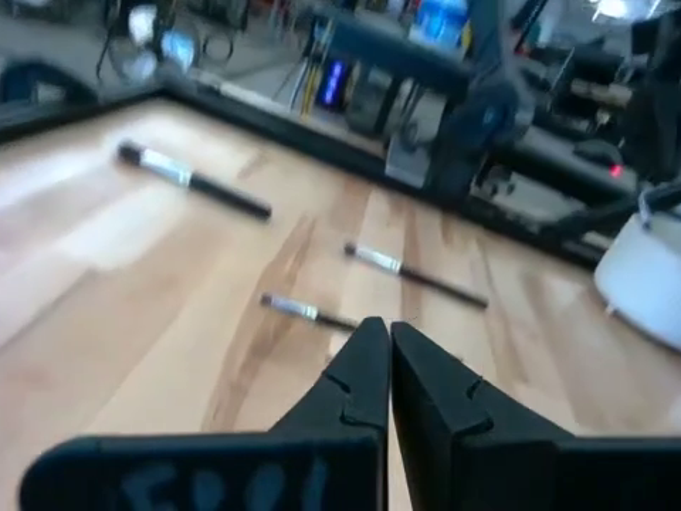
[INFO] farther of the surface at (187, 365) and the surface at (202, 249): the surface at (202, 249)
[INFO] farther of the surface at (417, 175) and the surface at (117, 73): the surface at (117, 73)
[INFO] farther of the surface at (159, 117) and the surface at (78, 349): the surface at (159, 117)
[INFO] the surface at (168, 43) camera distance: 275.5 cm
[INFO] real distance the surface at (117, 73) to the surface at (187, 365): 311.2 cm
